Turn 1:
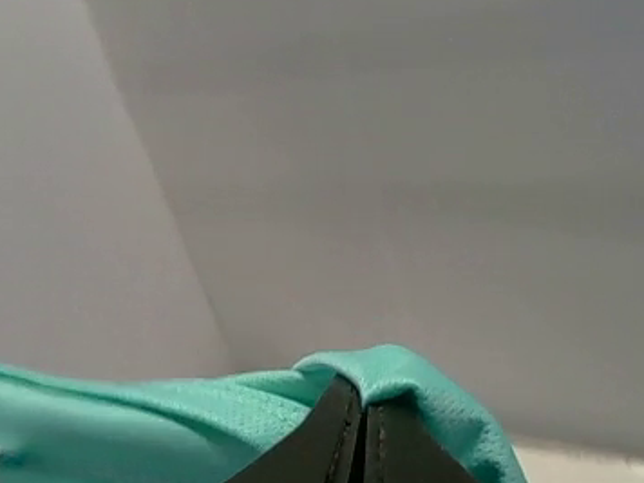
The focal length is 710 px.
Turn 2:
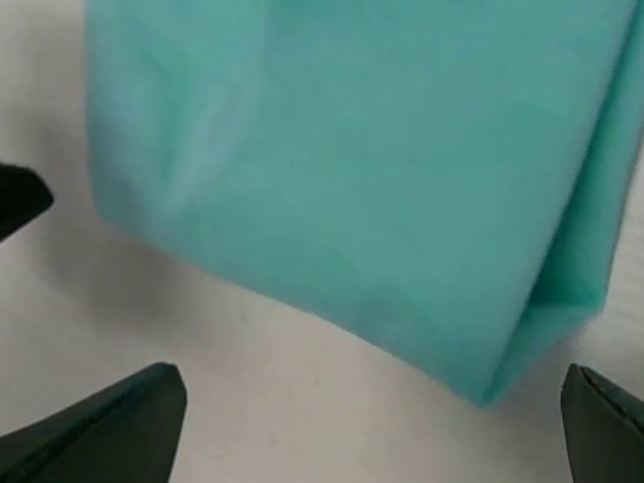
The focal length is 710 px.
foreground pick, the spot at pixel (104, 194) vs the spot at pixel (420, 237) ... the spot at pixel (420, 237)
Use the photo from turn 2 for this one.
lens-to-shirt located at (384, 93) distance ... 220 mm
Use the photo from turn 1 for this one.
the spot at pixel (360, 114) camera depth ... 859 mm
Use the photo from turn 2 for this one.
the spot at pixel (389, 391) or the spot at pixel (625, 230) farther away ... the spot at pixel (389, 391)
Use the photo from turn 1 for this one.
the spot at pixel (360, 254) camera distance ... 968 mm
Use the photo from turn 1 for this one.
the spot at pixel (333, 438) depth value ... 98 mm
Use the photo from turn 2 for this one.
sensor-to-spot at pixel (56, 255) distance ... 363 mm
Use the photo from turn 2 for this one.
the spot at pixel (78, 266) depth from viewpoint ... 353 mm
